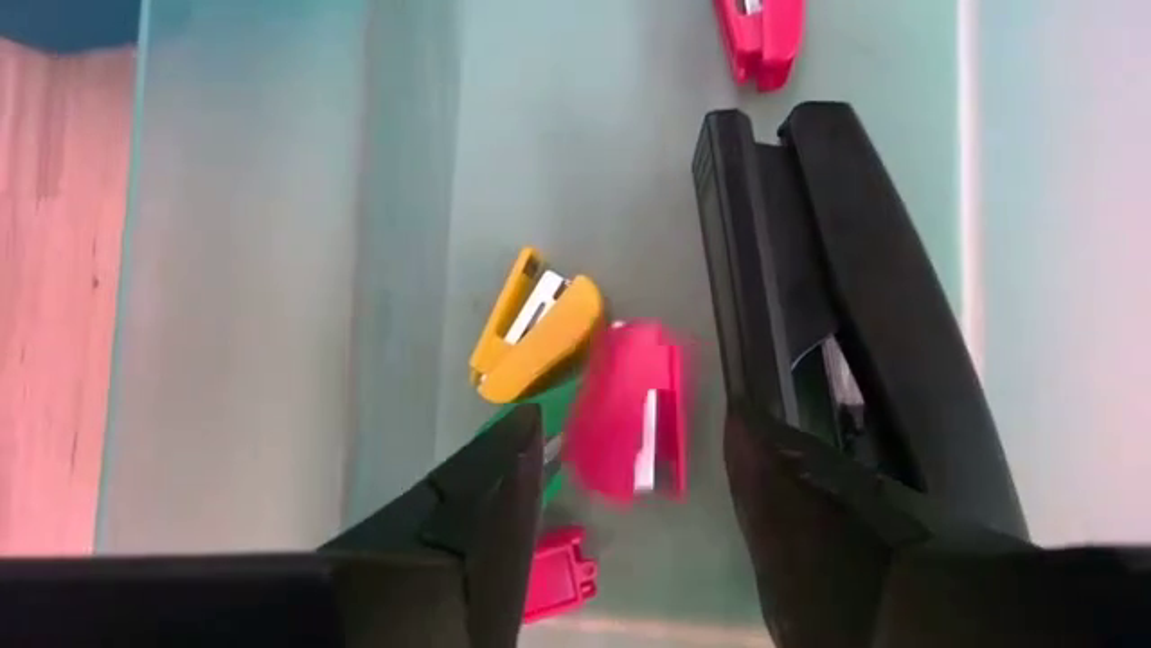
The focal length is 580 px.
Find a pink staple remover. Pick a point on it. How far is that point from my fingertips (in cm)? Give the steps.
Where the fingertips would meet: at (639, 425), depth ~ 10.9 cm
Pink staple remover: at (633, 432), depth ~ 12.9 cm
Ahead = object depth - fingertip depth = 12.9 - 10.9 = 2.0 cm
Right of the fingertips ~ 0.1 cm
Down from the fingertips ~ 0.5 cm
Straight-line distance = sqrt(ahead**2 + right**2 + down**2) = sqrt(2.0**2 + 0.1**2 + 0.5**2) = 2.1 cm
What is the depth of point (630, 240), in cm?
16.3
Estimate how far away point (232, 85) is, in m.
0.185
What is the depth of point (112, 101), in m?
0.192
